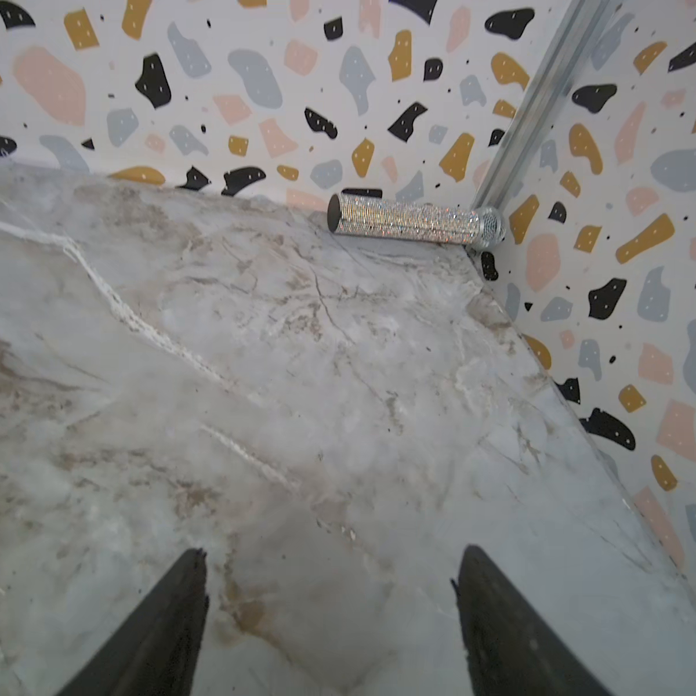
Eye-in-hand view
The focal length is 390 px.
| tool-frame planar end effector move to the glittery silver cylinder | 0.093 m right, 0.008 m up. |
